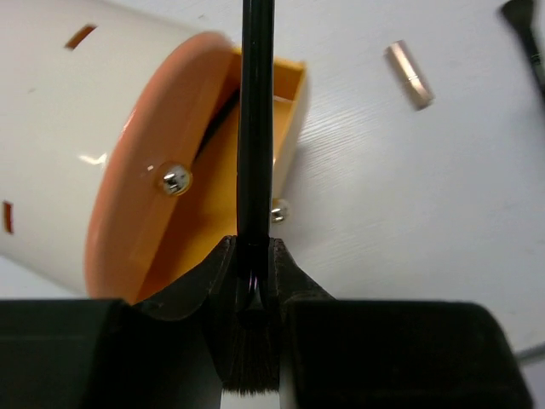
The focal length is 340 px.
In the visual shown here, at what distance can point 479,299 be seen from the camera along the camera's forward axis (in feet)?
1.257

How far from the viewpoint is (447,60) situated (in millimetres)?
397

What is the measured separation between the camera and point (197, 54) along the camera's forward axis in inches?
8.03

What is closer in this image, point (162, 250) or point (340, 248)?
point (162, 250)

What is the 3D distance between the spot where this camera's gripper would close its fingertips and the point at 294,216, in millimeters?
267

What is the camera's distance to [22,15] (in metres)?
0.199

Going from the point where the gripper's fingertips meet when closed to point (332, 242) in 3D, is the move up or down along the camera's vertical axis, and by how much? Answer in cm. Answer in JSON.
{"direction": "down", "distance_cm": 2.5}

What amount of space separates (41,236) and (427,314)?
215 millimetres

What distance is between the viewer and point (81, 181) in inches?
6.90

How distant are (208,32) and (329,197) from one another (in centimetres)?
24.7

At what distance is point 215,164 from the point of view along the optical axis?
12.57 inches

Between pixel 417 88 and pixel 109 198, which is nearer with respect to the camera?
pixel 109 198

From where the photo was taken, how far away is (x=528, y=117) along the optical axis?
384 millimetres

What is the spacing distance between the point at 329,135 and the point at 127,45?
27.2 centimetres

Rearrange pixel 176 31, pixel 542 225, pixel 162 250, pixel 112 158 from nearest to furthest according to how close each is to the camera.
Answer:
pixel 112 158
pixel 176 31
pixel 162 250
pixel 542 225

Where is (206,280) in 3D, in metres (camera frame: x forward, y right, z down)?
(0.094, -0.017, 0.021)

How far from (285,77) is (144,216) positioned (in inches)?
5.97

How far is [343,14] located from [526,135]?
26.1cm

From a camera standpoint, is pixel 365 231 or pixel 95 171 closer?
pixel 95 171

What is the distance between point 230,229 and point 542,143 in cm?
37.0

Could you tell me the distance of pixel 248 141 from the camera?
11.7 cm

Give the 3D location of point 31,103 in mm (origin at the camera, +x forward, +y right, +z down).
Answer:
(183, -130, -58)

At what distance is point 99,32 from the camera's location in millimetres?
194

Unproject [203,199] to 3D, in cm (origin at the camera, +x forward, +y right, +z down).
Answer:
(32.0, -5.9, -0.8)

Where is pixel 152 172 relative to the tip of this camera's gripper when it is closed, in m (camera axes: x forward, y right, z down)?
(0.054, -0.064, -0.038)

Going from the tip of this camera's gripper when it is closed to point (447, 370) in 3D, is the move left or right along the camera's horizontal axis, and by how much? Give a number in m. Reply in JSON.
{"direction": "right", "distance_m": 0.022}

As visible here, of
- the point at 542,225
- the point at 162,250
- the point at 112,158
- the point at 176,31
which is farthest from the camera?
the point at 542,225
